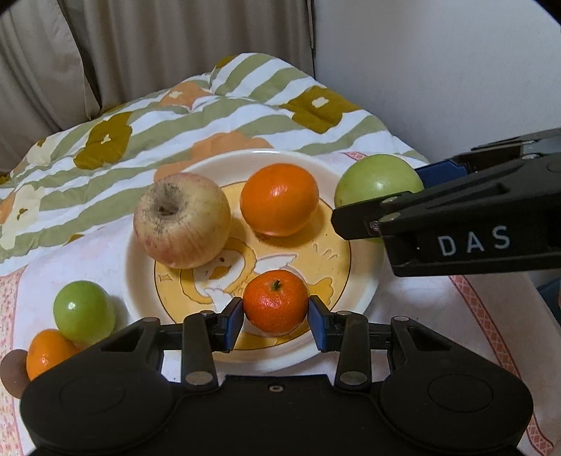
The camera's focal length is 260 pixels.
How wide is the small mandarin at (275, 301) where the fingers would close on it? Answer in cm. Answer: about 3.7 centimeters
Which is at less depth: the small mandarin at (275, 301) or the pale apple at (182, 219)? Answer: the small mandarin
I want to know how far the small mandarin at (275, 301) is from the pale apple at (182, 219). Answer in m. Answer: about 0.079 meters
